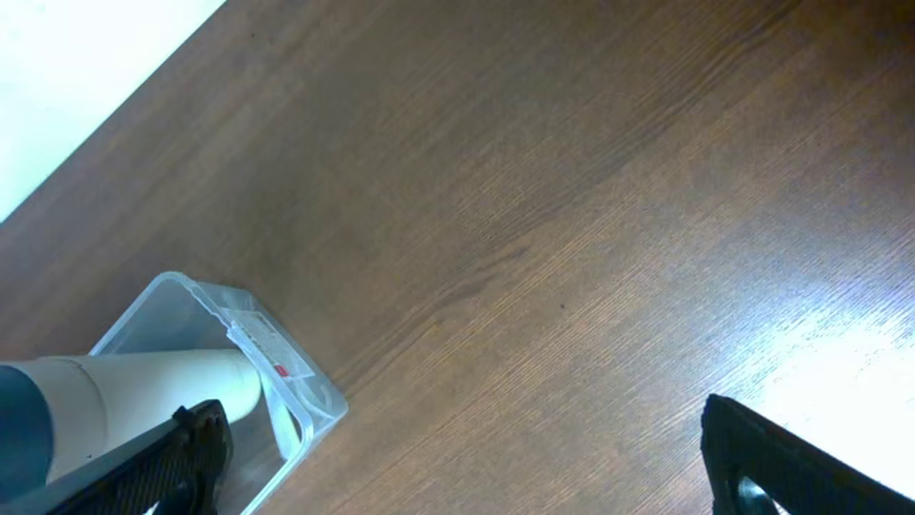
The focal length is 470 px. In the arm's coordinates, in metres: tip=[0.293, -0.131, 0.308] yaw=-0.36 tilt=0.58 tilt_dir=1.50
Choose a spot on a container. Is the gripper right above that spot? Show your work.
Container: pixel (186, 315)
Where the gripper would land: (522, 340)
Gap right in the image ≈ -0.303 m
Gap up in the image ≈ 0.018 m
Image right, in the arm's axes = (cos(yaw), sin(yaw)) = (cos(-0.36), sin(-0.36)) = (0.936, -0.352)
Image up, in the arm's axes = (-sin(yaw), cos(yaw)) = (0.352, 0.936)
Move = gap right · image right + gap up · image up = -0.303 · (0.936, -0.352) + 0.018 · (0.352, 0.936) = (-0.277, 0.124) m
Target = tip + move = (0.293, -0.131) + (-0.277, 0.124) = (0.016, -0.007) m
Length of the move = √((-0.277)² + 0.124²) = 0.303 m
Lined up (within 0.02 m)? 0.303 ≥ 0.02, so no
